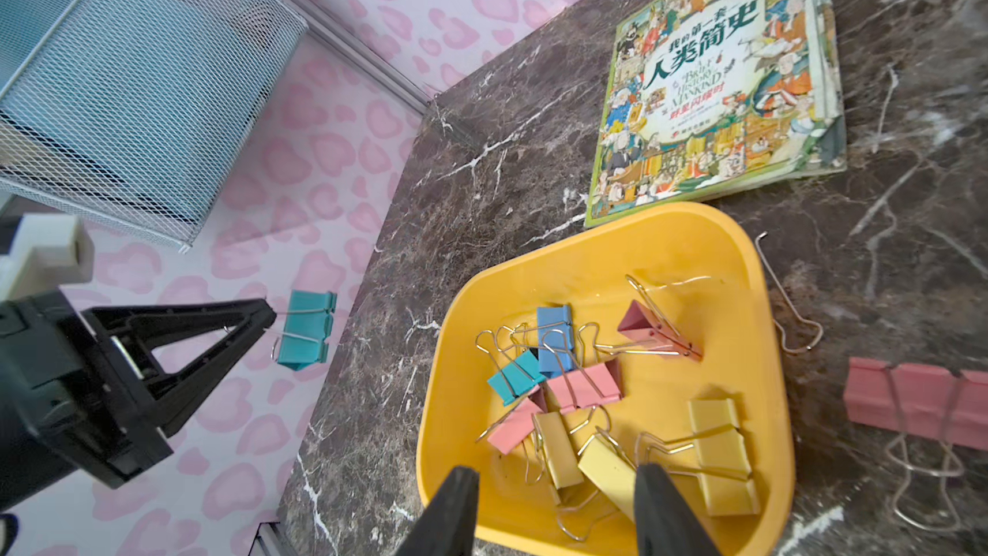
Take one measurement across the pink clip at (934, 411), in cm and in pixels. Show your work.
True size ≈ 2.8 cm
Edge pixels: (930, 438), (942, 367)
Size in the image = √((942 - 930)² + (438 - 367)²) = 72 px
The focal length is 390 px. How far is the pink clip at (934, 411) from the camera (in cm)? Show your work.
Distance = focal length × true size / size in the image = 390 × 2.8 / 72 = 15.2 cm
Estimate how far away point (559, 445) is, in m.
0.262
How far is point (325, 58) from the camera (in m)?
0.694
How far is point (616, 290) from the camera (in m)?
0.291
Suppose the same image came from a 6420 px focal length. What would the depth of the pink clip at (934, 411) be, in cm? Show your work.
Distance = focal length × true size / size in the image = 6420 × 2.8 / 72 = 249.7 cm
